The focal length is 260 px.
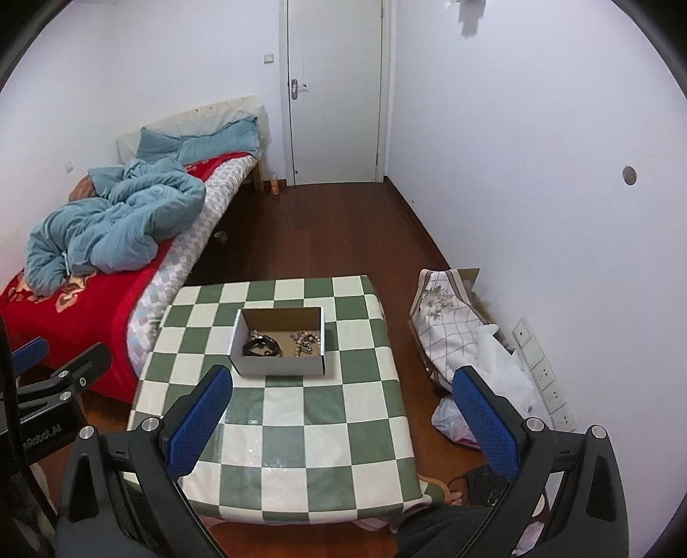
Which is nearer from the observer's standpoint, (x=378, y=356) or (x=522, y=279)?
(x=378, y=356)

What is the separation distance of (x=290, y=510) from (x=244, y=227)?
1.831 meters

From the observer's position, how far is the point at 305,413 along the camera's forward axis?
1.445ft

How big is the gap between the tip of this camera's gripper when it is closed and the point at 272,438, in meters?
0.372

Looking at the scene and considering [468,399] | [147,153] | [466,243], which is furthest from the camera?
[147,153]

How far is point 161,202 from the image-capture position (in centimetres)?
66.0

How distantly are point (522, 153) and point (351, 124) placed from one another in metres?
1.780

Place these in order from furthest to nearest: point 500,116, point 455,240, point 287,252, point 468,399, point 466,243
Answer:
point 287,252
point 455,240
point 466,243
point 500,116
point 468,399

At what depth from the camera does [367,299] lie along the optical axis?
65.8 centimetres

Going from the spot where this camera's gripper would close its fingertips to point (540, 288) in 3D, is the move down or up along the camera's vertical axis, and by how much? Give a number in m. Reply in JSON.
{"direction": "up", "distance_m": 0.047}

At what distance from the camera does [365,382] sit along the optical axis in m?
0.491

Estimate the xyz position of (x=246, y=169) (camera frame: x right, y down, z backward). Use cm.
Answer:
(-64.9, -83.1, -157.9)

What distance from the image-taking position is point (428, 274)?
922 millimetres

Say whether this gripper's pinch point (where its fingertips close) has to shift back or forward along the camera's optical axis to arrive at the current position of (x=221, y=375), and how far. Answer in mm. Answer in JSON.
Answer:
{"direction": "back", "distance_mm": 30}

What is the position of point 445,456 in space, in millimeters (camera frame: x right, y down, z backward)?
(357, 566, -726)

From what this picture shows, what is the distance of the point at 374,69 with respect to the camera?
1663 mm

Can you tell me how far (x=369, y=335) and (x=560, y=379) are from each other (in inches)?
24.67

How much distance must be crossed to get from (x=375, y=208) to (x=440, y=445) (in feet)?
5.718

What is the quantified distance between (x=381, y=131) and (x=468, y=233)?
1.551 metres

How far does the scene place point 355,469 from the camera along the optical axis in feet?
1.198

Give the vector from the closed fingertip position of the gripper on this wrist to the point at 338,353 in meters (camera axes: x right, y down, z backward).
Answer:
(-0.009, 0.092, -0.412)

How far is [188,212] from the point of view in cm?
77.3

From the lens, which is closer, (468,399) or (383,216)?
(468,399)

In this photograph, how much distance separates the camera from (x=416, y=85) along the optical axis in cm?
135.8

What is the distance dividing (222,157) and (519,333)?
2.049 meters

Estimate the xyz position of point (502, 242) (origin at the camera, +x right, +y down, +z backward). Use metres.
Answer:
(0.619, -0.188, -0.874)

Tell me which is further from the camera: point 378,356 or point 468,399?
point 378,356
